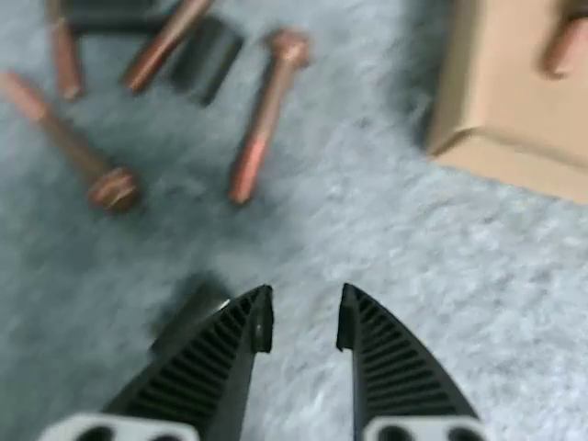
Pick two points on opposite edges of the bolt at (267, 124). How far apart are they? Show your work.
True size ≈ 7.1 cm
Edges: (247, 200), (292, 30)
Size in pixels = √((292 − 247)² + (200 − 30)²) = 176 px
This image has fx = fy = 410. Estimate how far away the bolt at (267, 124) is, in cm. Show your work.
Distance = focal length × true size / size in pixels = 410 × 7.1 / 176 = 16.5 cm
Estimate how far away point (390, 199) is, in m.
0.176
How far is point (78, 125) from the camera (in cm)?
17.1
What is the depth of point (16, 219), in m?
0.166
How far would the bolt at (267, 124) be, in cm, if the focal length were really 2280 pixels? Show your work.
Distance = focal length × true size / size in pixels = 2280 × 7.1 / 176 = 92.0 cm
